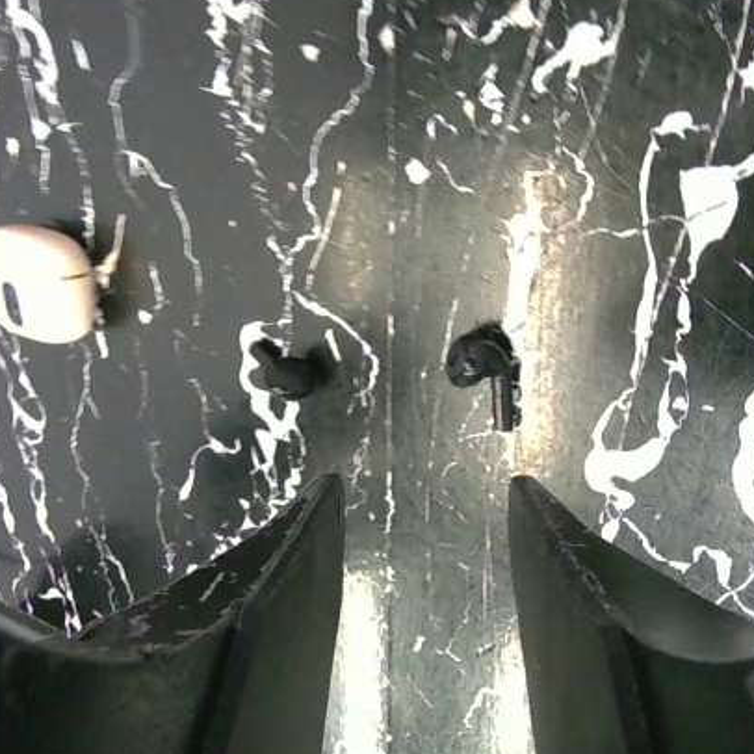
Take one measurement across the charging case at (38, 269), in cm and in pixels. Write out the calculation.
Actual size ≈ 4.4 cm
Edges: (38, 227), (38, 340)
Apparent size = 340 − 227 = 113 px
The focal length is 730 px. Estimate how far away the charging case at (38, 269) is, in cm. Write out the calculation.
Depth = focal length × actual size ÷ apparent size = 730 × 4.4 ÷ 113 = 28.4 cm
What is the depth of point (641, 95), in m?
0.17
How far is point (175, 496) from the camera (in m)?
0.31
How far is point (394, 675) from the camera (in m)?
0.28
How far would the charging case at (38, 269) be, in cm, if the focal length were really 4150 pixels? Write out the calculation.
Depth = focal length × actual size ÷ apparent size = 4150 × 4.4 ÷ 113 = 161.6 cm
